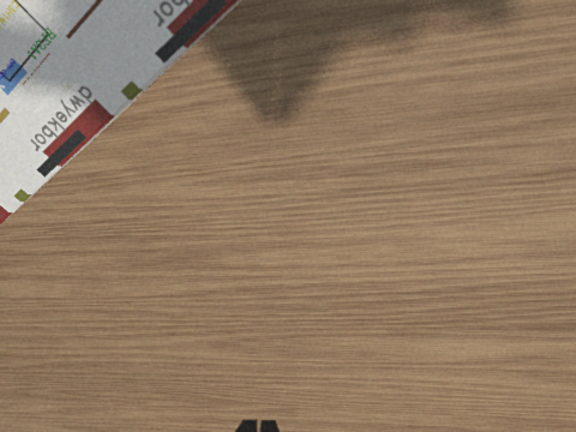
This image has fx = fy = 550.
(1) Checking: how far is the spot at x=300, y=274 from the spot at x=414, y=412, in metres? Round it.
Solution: The estimated distance from the spot at x=414, y=412 to the spot at x=300, y=274 is 0.09 m.
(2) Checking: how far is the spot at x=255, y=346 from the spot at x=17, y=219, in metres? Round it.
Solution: The estimated distance from the spot at x=17, y=219 to the spot at x=255, y=346 is 0.11 m.
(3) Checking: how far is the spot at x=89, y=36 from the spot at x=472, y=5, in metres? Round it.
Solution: The estimated distance from the spot at x=472, y=5 to the spot at x=89, y=36 is 0.10 m.
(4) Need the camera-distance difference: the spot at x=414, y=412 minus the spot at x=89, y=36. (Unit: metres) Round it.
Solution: Taking the spot at x=89, y=36 as the reference, the spot at x=414, y=412 is farther away by 0.12 m.
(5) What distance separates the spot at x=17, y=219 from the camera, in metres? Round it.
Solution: The spot at x=17, y=219 has a depth from the camera of 0.23 m.
